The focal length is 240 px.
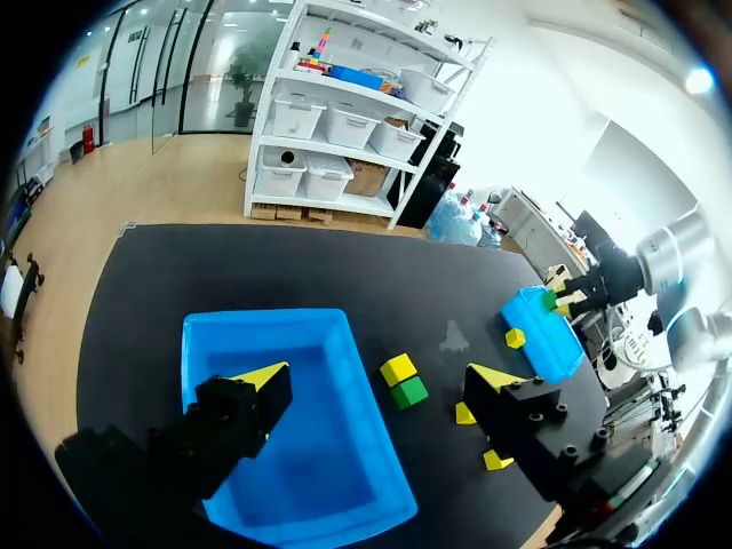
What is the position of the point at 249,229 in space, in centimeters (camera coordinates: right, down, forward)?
(-21.9, -8.7, 36.8)

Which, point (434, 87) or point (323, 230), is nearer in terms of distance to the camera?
point (323, 230)

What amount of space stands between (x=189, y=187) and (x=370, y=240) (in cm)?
180.8

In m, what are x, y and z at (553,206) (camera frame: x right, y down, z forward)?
(2.651, -1.104, 2.796)

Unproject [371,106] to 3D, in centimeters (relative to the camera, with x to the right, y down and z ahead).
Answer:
(-4.4, -130.2, 147.7)

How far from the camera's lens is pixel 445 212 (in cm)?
190.0

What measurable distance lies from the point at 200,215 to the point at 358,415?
1.650m

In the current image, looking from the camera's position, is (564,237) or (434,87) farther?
(564,237)

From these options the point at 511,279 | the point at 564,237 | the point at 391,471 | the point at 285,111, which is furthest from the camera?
the point at 564,237

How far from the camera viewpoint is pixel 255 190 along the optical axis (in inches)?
53.05

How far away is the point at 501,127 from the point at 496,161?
0.426 metres

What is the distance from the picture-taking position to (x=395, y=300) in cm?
39.7

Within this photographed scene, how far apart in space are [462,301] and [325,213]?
139.5 cm

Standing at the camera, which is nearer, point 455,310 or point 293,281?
point 293,281

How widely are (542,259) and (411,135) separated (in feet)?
7.920

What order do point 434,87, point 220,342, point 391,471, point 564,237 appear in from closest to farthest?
point 391,471 → point 220,342 → point 434,87 → point 564,237

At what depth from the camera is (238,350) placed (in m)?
0.235

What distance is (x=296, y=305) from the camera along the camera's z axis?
0.317 meters

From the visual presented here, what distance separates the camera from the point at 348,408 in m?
0.235

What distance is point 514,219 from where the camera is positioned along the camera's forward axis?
113.53 inches

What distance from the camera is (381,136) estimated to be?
1.355 m

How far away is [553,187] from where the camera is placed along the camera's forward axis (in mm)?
2703

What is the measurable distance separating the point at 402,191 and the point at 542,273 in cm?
218.5
